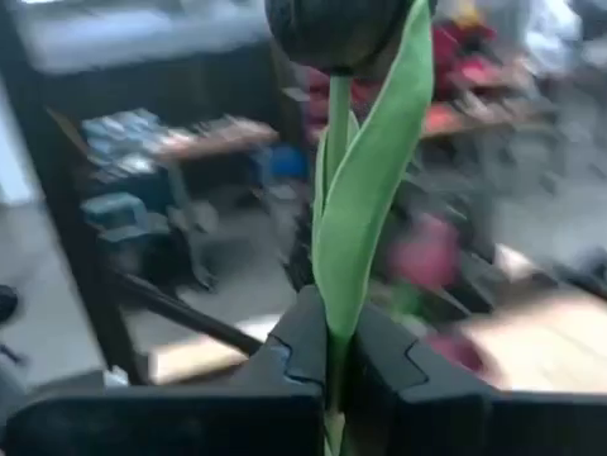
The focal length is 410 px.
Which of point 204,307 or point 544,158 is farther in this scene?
point 544,158

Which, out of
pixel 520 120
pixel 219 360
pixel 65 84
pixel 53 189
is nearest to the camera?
pixel 53 189

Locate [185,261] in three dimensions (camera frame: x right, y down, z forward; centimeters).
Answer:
(-81.4, 23.0, 277.6)

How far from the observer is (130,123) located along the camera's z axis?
234.7 centimetres

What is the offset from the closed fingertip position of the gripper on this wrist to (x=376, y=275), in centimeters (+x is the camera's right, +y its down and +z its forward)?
(6.9, 3.1, 32.3)

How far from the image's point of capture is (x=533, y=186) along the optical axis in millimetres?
3691

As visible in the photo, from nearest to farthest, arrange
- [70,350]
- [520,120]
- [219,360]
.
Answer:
[219,360] → [70,350] → [520,120]

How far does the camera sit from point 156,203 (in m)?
2.455

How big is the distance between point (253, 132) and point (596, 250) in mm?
2237

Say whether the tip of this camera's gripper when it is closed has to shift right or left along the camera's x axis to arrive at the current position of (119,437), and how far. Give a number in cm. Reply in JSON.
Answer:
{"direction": "left", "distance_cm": 2.3}

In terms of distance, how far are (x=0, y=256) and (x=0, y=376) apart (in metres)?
3.393

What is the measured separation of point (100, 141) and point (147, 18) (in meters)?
2.417

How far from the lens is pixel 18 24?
376mm

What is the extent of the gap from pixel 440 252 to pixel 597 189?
3.770 m

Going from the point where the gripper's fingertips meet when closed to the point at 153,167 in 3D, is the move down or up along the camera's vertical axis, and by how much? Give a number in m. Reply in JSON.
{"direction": "up", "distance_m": 0.374}

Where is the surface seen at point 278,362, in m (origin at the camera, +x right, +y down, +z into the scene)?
(-0.004, 0.021, 0.064)

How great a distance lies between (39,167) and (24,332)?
8.979ft

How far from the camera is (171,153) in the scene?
95.08 inches

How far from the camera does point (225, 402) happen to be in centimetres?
3.4

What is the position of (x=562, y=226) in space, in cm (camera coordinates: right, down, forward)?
(180.5, -1.3, 289.3)

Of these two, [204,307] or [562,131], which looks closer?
[204,307]

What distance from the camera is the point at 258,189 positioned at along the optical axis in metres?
3.376

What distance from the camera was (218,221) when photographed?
9.910 ft

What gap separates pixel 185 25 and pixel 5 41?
429.7 cm

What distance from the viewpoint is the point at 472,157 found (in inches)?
157.73

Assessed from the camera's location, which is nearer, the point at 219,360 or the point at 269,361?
the point at 269,361

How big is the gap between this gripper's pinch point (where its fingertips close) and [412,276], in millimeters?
324
